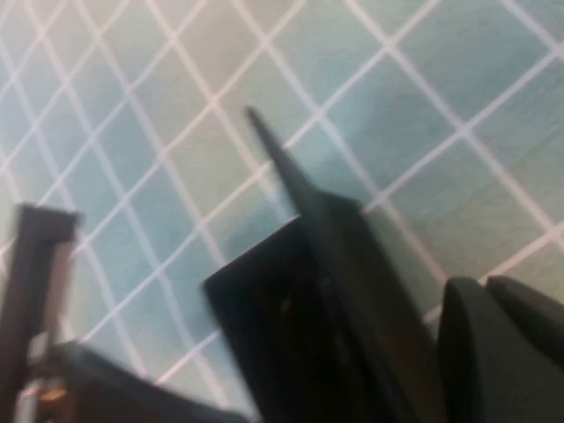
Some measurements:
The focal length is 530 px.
less depth (pixel [218, 127] vs pixel [435, 285]) = pixel [435, 285]
depth to pixel [15, 113] = 36 cm
deeper object, pixel [249, 117] vs pixel [523, 19] = pixel [249, 117]
